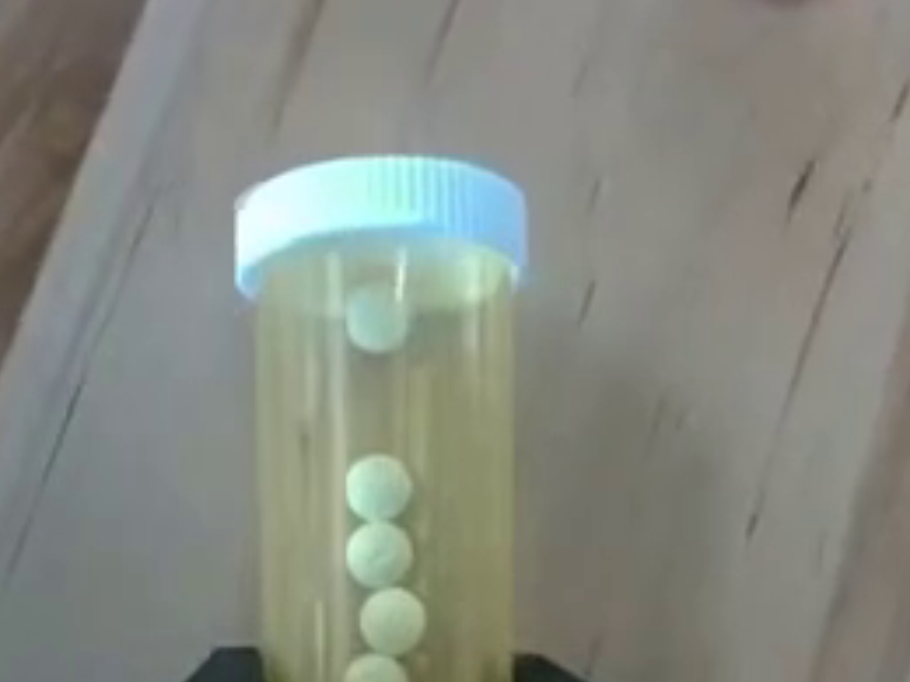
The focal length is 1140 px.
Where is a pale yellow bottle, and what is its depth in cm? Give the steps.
Location: (379, 239)
Opposite edges: (264, 543), (509, 543)
Span in the image = 509 - 264 = 245 px
Actual span ≈ 2.2 cm
Distance from the camera = focal length × actual span / span in the image = 1140 × 2.2 / 245 = 10.2 cm
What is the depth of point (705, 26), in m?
0.121
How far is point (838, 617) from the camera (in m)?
0.113
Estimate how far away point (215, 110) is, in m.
0.116
